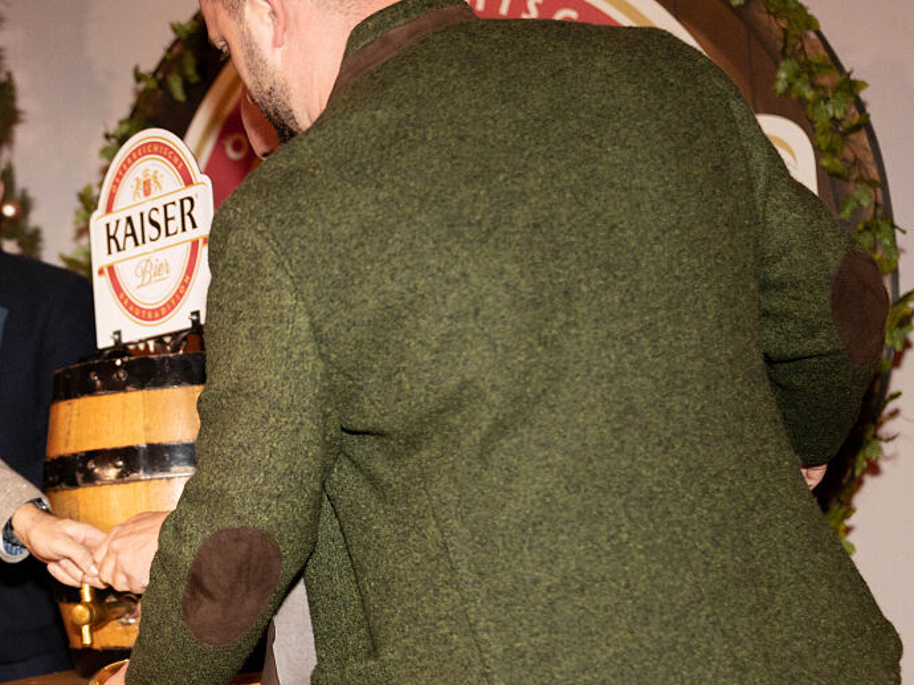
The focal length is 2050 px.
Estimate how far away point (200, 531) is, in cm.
185.6
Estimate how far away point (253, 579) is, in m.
1.86
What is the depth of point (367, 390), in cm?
179.7
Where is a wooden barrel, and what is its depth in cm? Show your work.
Location: (119, 459)
Edges: (85, 645), (139, 353)
Size in pixels = √((139 − 85)² + (645 − 353)²) = 297 px
Actual size ≈ 33.7 cm
Depth = focal length × actual size / size in pixels = 2050 × 33.7 / 297 = 232.6 cm
